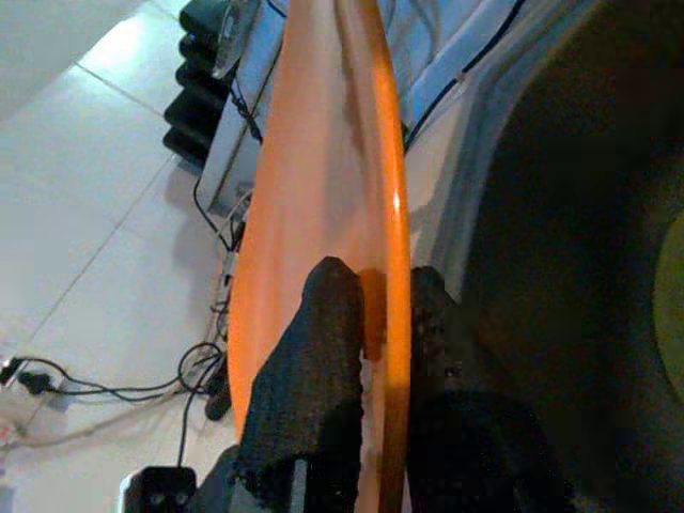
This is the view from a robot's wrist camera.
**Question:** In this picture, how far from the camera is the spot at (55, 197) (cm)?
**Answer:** I'd say 83.9 cm.

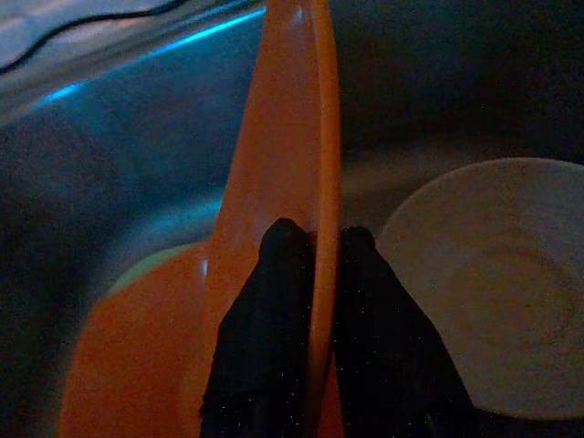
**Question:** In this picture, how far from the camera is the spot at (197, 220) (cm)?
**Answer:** I'd say 34.6 cm.

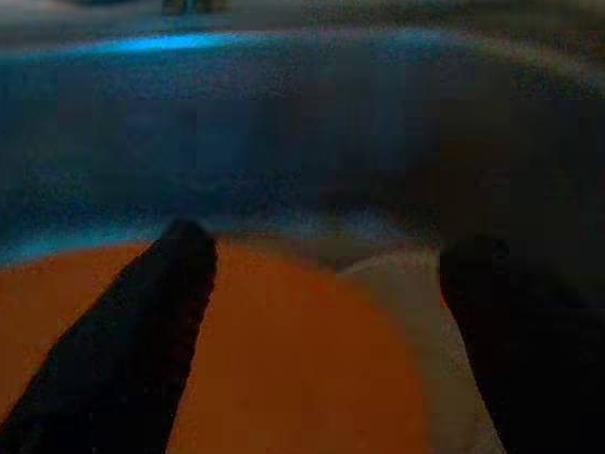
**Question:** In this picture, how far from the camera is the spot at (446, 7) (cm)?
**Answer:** I'd say 29.2 cm.

